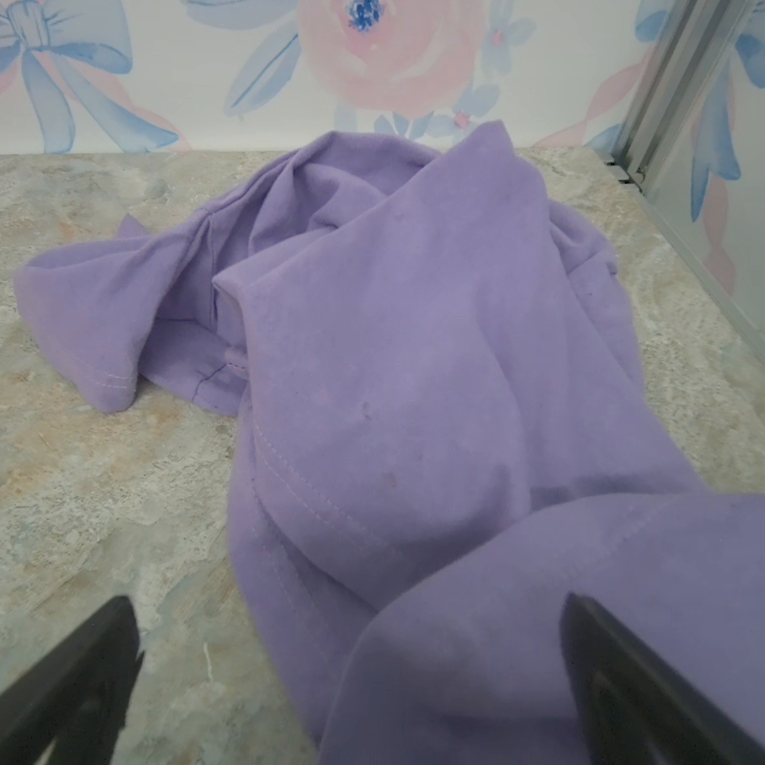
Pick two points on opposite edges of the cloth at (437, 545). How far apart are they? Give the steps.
True size ~ 18.2 cm
Edge pixels: (272, 658), (645, 405)
Apparent size = sqrt((645 - 272)**2 + (658 - 405)**2) = 451 px
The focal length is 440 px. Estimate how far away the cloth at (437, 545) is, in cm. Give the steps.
Depth = focal length * true size / apparent size = 440 * 18.2 / 451 = 17.8 cm
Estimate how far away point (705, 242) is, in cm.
36.3
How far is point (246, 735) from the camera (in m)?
0.142
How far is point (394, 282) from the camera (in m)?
0.187
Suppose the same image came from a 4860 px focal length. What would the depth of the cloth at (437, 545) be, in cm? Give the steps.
Depth = focal length * true size / apparent size = 4860 * 18.2 / 451 = 196.1 cm
